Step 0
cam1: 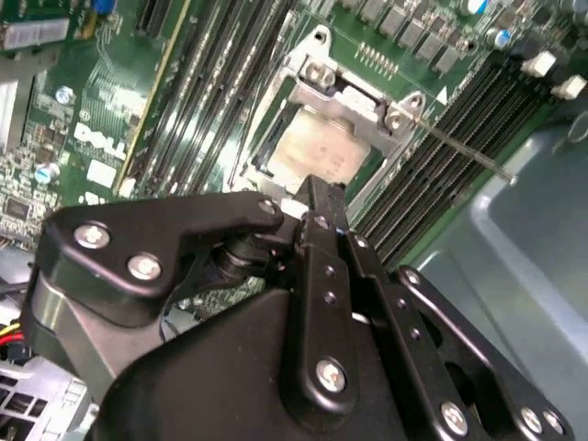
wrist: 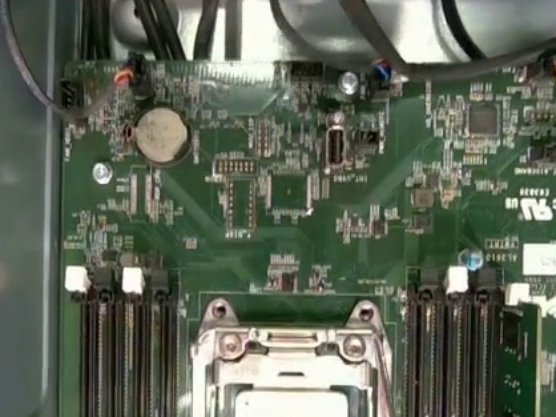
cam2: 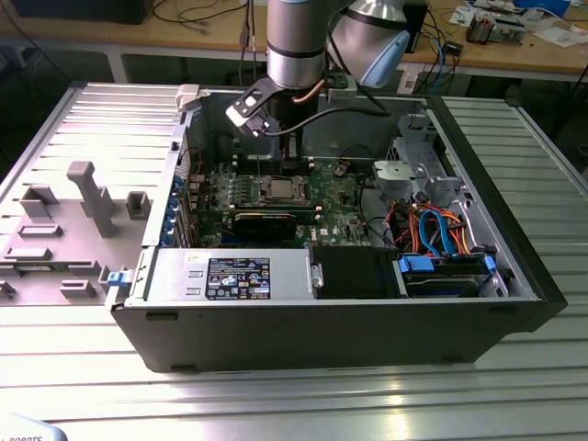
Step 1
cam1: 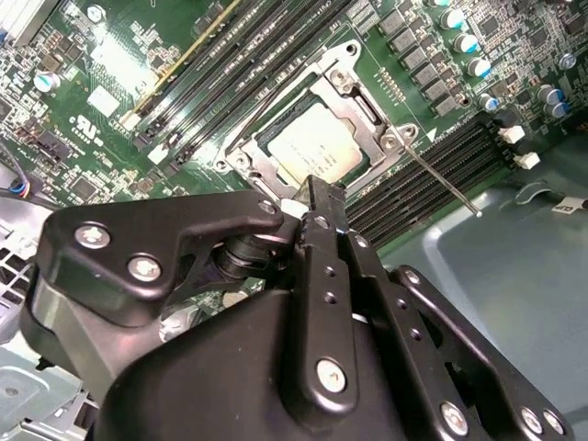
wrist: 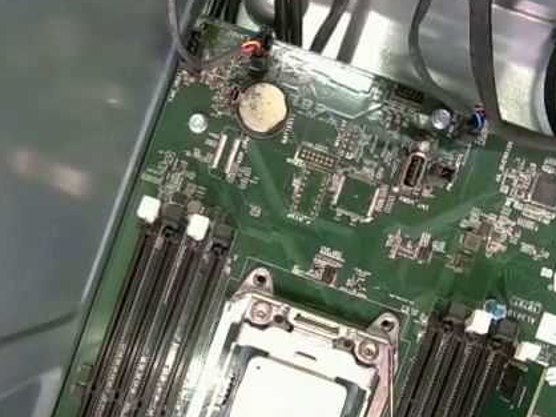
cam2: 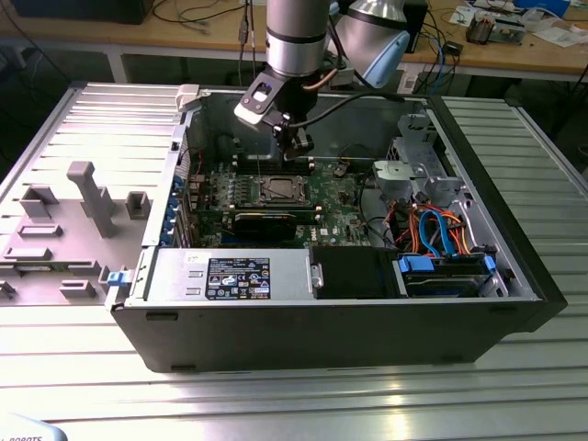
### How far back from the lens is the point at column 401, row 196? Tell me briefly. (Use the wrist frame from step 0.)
Close to 8.0 inches.

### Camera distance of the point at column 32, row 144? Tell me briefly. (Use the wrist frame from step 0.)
7.4 inches, roughly.

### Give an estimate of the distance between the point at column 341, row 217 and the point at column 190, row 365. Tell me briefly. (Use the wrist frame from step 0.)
Somewhere around 3.2 inches.

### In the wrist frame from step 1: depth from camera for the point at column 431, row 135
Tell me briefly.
Depth: 8.7 inches.

